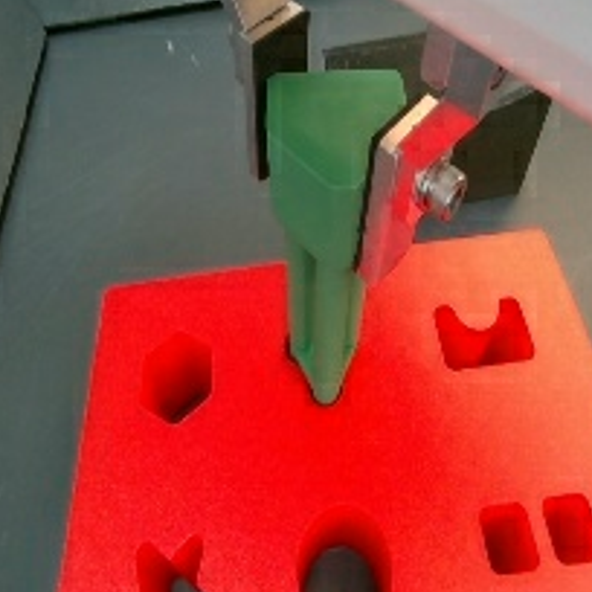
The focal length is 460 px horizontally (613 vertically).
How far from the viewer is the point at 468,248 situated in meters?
0.23

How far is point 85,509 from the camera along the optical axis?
0.601 feet

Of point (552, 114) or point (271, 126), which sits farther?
point (552, 114)

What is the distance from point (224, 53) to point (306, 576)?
338mm

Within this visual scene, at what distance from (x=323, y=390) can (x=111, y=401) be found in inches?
3.78

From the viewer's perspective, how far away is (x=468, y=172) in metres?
0.30

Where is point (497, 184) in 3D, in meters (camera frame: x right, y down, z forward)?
(0.138, -0.057, 0.309)

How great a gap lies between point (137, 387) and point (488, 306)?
16.6 centimetres

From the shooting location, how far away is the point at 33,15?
42.8 centimetres

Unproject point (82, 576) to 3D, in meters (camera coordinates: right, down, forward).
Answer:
(-0.081, 0.080, 0.172)

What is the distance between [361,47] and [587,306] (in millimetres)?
206

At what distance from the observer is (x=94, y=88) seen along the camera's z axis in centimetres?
39.8

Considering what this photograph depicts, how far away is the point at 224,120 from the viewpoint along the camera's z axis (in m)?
0.37

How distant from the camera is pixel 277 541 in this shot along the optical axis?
174 mm

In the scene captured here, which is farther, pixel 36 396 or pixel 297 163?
pixel 36 396

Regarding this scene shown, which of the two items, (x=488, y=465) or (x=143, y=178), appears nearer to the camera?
(x=488, y=465)

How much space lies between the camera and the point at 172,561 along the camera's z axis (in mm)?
174

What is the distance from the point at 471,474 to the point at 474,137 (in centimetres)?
16.7

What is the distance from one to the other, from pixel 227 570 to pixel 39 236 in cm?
24.5

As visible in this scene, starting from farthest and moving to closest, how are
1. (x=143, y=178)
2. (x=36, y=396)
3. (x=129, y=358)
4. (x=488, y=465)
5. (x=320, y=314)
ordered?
(x=143, y=178), (x=36, y=396), (x=129, y=358), (x=488, y=465), (x=320, y=314)

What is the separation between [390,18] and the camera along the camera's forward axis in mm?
419

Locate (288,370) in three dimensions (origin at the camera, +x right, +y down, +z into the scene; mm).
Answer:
(-3, 25, 207)

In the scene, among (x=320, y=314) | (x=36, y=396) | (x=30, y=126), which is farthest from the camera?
(x=30, y=126)
